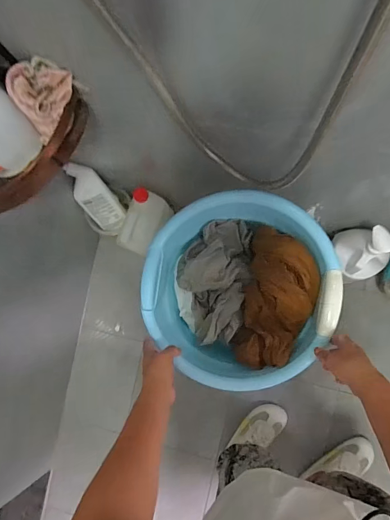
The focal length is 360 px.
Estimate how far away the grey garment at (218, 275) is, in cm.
68.8
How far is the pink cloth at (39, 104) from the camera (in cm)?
47.6
